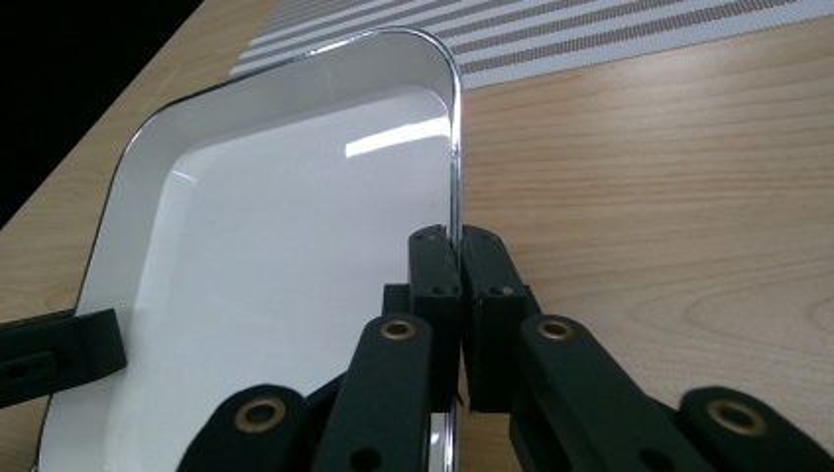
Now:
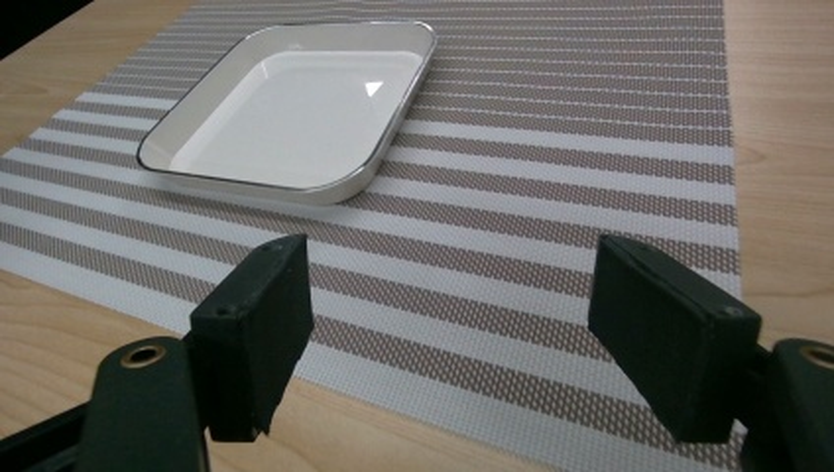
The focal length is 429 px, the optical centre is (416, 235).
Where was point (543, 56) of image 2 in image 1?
out of view
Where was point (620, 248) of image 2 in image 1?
on the gripper
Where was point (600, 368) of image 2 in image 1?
out of view
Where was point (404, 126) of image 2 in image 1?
out of view
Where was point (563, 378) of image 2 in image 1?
out of view
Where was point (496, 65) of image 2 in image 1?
out of view
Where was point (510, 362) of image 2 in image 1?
out of view
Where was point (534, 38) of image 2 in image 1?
out of view
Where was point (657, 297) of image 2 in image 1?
on the gripper
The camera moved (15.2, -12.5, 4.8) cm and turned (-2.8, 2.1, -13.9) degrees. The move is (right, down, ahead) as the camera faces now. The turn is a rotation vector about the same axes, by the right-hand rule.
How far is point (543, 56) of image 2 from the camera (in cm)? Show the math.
Match in image 1: out of view, so can't triangulate
Depth by eye: about 25.8 cm
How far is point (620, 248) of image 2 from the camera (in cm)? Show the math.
Match in image 1: it moves with the camera, so can't triangulate
Depth by eye: about 9.0 cm
